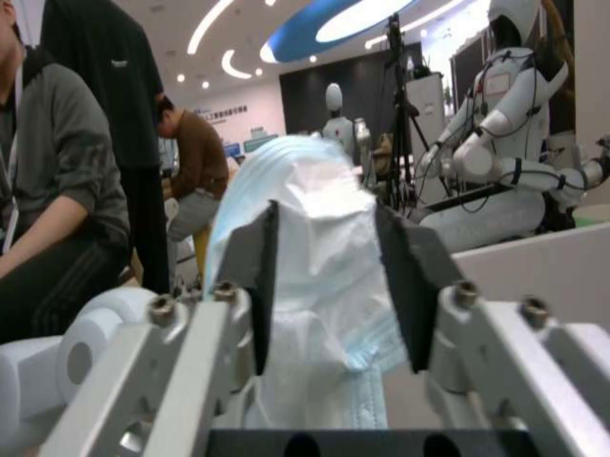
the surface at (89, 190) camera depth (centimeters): 95
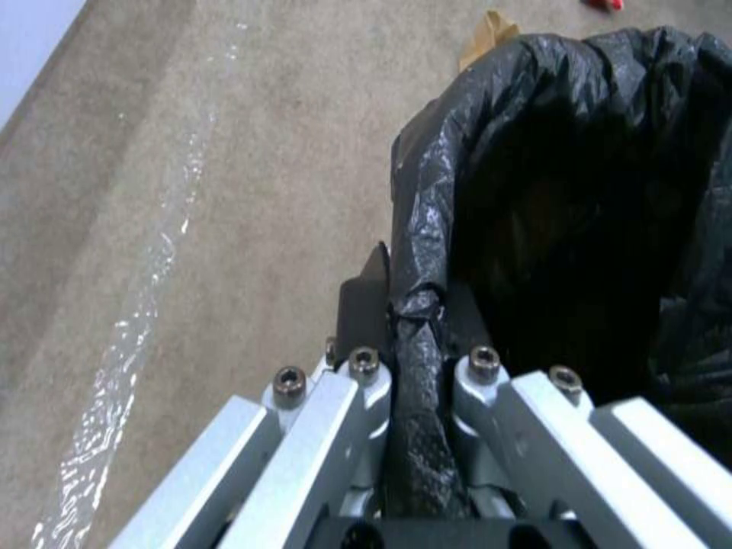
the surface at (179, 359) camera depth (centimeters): 46
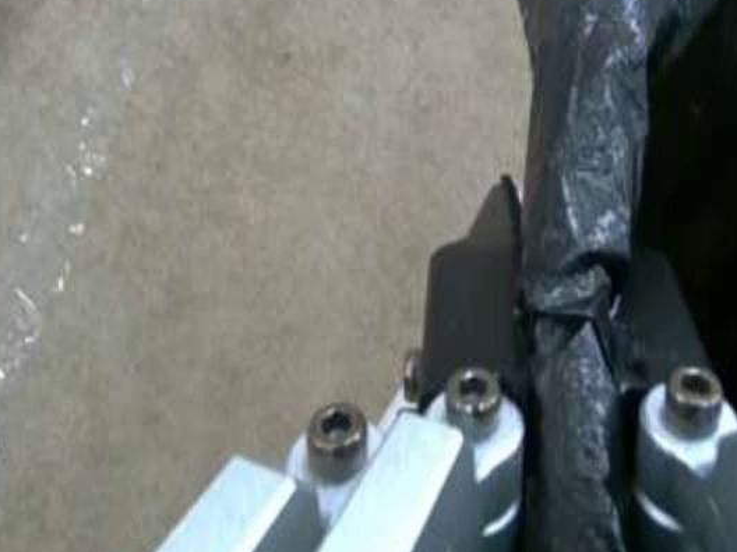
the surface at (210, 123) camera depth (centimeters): 63
